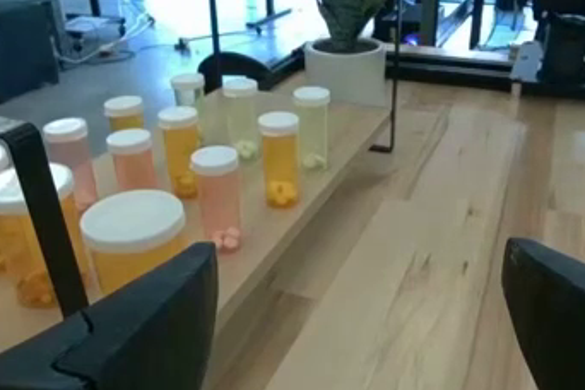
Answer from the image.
the pink bottle @ column 214, row 163 distance along gripper axis - 19.2 cm.
L/R of the white cap @ column 135, row 221 w.r.t. gripper - Left.
